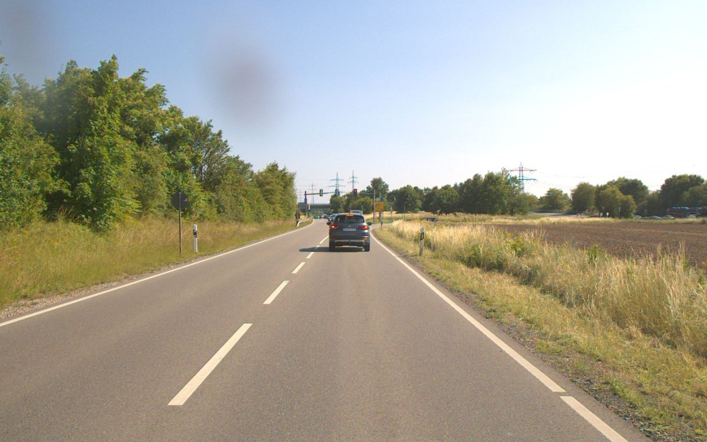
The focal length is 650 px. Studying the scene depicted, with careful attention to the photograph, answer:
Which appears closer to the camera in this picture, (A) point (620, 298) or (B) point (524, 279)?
(A) point (620, 298)

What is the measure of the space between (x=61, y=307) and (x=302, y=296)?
13.6 feet

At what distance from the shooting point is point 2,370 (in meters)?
6.33

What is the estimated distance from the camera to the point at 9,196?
59.6 feet

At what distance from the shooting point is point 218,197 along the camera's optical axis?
155 ft

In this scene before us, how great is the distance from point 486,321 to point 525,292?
4092 mm

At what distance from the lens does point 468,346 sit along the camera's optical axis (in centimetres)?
776

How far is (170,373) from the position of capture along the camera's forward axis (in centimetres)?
635

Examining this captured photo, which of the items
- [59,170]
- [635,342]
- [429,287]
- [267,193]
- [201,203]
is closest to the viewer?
[635,342]

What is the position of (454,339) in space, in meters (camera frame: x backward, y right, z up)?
(-8.12, 1.27, -1.41)

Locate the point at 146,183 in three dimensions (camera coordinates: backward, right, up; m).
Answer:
(-32.38, -10.24, 1.79)

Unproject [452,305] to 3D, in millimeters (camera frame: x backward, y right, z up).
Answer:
(-11144, 1697, -1384)

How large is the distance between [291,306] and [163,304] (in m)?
2.15

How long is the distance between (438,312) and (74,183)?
18349mm

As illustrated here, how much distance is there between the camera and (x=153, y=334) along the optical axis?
27.3 feet

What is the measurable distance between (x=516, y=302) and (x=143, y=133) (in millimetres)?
28098

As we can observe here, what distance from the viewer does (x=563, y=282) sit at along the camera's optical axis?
13.8 meters

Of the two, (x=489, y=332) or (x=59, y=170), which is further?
(x=59, y=170)

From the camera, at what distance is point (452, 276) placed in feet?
54.6

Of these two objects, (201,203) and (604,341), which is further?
(201,203)

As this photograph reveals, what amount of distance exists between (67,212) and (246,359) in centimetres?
1905

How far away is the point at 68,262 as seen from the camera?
52.5ft

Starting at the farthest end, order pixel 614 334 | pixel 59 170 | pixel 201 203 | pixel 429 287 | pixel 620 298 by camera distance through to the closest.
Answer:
1. pixel 201 203
2. pixel 59 170
3. pixel 429 287
4. pixel 620 298
5. pixel 614 334
